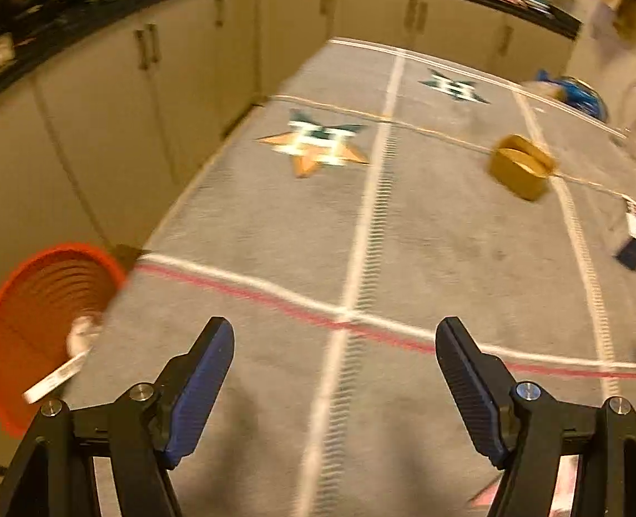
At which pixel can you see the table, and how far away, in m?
(255,224), 0.244 m

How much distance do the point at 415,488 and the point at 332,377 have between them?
78 mm

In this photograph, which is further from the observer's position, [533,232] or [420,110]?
[420,110]

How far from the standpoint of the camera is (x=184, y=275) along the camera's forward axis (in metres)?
0.21

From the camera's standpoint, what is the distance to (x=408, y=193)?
277 mm

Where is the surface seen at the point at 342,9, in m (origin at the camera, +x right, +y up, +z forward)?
(0.094, 1.065, 1.182)

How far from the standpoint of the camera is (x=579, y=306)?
216 millimetres

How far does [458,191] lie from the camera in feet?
0.93

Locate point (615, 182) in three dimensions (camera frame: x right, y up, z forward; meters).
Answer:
(0.411, 0.095, 0.330)

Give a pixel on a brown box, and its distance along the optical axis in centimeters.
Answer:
(521,165), 27.5 centimeters

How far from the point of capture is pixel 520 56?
3.571ft

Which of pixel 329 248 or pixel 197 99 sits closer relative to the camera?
pixel 329 248

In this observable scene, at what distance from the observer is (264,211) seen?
0.826ft

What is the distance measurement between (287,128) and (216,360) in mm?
273

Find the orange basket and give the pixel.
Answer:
(33,307)

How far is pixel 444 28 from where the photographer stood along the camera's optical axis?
3.681 ft

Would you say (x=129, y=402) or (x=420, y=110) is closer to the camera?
(x=129, y=402)

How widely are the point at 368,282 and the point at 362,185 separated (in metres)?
0.10

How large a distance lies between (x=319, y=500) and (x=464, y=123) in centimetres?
40.5

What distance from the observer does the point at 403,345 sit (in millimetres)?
196
